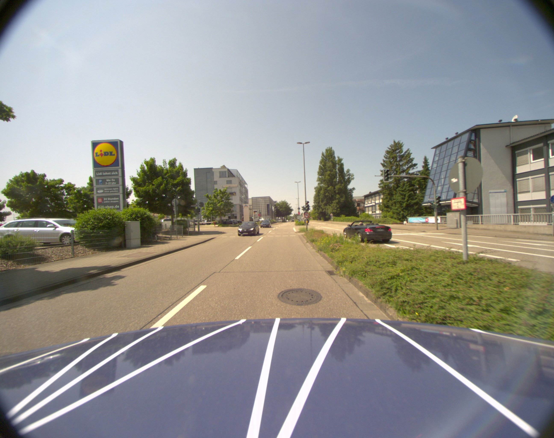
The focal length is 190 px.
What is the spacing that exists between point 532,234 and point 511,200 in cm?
1614

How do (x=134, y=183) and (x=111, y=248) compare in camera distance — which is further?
(x=134, y=183)

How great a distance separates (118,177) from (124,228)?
641 cm

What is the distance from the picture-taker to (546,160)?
2190 cm

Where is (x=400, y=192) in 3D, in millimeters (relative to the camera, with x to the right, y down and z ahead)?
(22919, -5419, 36337)

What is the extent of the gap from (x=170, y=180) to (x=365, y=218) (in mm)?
38534

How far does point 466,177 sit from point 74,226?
1455 cm

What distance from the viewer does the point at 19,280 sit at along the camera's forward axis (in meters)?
5.51

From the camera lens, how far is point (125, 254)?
30.4 ft

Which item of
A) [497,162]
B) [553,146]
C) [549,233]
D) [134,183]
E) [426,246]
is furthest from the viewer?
[497,162]

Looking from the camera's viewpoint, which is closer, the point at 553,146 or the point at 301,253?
the point at 301,253

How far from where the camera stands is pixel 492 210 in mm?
25621

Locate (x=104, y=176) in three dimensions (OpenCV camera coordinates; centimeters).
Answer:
(-1280, -328, 1434)

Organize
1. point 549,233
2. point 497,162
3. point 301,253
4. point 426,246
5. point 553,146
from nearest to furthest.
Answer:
point 301,253, point 426,246, point 549,233, point 553,146, point 497,162

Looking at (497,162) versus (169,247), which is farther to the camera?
(497,162)

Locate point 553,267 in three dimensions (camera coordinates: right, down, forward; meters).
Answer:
(8.63, 1.43, 6.10)

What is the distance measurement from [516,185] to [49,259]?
144 ft

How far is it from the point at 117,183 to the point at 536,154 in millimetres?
47040

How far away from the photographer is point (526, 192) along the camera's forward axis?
24181mm

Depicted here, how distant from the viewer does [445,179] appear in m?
31.8

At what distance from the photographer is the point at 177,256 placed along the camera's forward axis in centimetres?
931

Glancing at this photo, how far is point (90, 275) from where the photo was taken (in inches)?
236

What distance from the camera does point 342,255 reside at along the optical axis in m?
6.65
